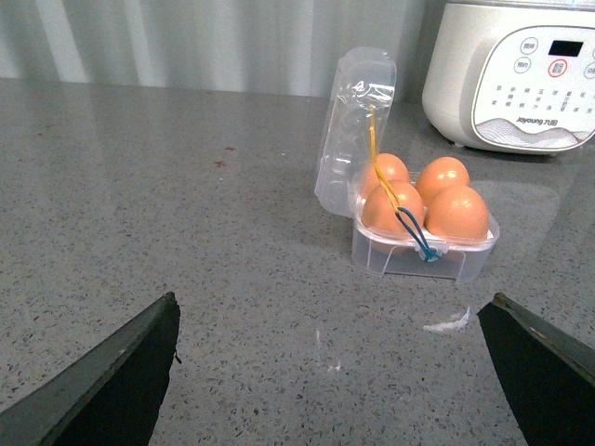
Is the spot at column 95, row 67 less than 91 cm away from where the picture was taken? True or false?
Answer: true
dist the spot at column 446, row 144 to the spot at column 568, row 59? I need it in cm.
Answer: 15.7 cm
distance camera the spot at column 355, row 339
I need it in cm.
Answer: 21.5 cm
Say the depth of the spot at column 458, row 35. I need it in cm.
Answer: 44.3 cm
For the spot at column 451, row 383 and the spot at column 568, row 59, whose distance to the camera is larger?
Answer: the spot at column 568, row 59
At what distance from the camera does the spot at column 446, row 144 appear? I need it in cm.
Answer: 50.9 cm
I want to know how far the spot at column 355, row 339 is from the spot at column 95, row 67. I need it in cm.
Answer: 74.6 cm
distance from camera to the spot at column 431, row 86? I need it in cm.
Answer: 51.7 cm
